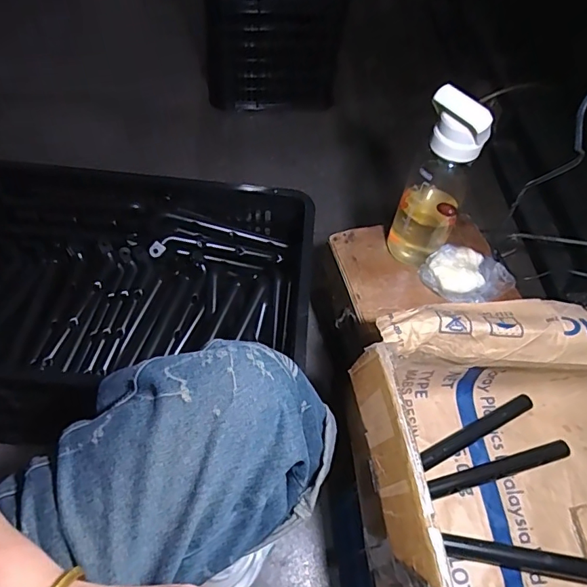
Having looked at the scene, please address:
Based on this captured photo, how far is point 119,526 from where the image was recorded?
1.332ft

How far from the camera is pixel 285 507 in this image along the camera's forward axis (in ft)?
1.570

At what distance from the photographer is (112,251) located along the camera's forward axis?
0.741 m

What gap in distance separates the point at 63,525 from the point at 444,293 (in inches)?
22.37

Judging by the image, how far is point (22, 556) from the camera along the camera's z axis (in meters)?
0.273

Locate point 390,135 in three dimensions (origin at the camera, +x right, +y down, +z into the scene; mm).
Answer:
(281, -459, 1402)

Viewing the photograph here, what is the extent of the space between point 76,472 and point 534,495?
1.768 feet

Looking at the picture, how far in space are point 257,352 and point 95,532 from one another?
0.203 meters

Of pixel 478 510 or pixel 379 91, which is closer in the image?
pixel 478 510

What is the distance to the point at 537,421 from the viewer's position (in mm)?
655

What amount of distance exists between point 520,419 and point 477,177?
80.7 centimetres

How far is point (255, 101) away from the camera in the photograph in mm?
1322

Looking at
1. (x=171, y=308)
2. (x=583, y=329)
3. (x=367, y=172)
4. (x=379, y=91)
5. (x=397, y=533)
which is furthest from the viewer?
(x=379, y=91)

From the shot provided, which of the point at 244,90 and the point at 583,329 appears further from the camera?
the point at 244,90

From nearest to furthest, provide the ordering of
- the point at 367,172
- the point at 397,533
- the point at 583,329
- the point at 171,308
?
the point at 397,533 < the point at 583,329 < the point at 171,308 < the point at 367,172

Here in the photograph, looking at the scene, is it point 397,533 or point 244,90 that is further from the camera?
point 244,90

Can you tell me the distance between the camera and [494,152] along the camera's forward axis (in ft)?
3.970

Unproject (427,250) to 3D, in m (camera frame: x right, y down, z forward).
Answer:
(0.209, -0.067, 0.755)

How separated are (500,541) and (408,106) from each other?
114.2cm

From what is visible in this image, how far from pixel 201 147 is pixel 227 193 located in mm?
715

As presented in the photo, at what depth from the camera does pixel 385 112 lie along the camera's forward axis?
53.91 inches

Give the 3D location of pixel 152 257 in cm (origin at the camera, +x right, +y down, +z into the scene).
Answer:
(-22.2, -5.7, 75.7)

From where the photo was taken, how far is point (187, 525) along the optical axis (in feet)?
1.362
